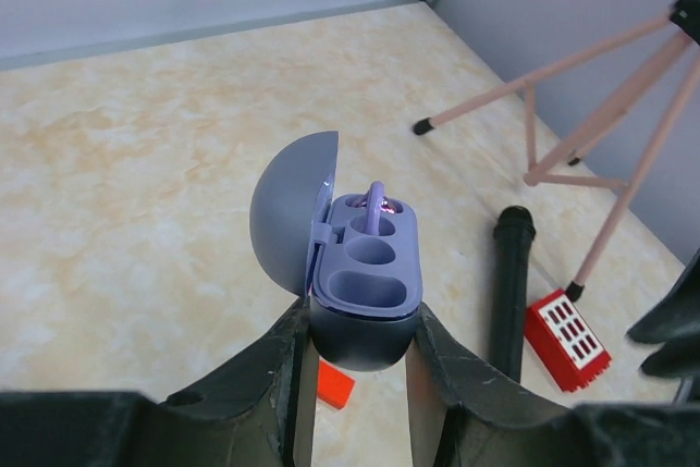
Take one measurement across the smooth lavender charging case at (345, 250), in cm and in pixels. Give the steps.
Actual size ≈ 4.5 cm
Endpoints: (287, 290), (410, 208)
Size in the image = √((410 − 287)² + (290 − 208)²) = 148 px
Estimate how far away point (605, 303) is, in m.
0.621
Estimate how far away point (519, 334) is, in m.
0.486
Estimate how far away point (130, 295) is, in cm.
38.1
